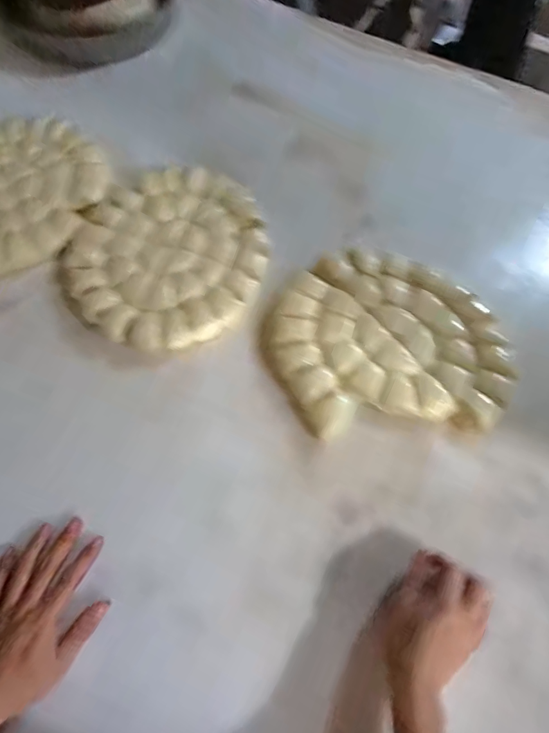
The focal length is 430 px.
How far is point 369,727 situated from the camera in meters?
0.386

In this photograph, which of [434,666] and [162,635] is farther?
[162,635]

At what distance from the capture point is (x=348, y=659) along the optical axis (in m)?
0.414

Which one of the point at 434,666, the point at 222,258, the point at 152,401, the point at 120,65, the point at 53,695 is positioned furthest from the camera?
the point at 120,65

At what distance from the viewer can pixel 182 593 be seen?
448 mm

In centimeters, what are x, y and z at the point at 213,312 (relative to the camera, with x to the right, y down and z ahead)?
(-7.7, -6.9, 56.1)

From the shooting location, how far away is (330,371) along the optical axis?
1.712 ft

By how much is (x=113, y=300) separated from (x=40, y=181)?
22.7 cm

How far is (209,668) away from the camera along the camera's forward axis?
0.425 metres

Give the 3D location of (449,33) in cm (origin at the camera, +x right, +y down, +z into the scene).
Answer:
(82.5, -157.0, 203.2)

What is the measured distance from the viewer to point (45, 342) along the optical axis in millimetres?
607

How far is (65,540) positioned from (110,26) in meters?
0.829

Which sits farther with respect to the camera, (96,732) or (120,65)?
(120,65)

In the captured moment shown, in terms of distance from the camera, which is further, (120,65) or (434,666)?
(120,65)

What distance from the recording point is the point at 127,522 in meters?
0.478

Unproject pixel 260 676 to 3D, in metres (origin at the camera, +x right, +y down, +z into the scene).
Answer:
(-0.014, 0.301, 0.420)

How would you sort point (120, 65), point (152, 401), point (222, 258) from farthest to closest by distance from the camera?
1. point (120, 65)
2. point (222, 258)
3. point (152, 401)

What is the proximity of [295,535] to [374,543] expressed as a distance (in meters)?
0.084

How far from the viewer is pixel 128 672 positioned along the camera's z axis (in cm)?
42.2

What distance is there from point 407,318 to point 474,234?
22.5cm

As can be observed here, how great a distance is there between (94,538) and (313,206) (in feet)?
1.951

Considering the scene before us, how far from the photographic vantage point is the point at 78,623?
0.418 metres

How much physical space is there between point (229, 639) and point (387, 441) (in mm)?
263
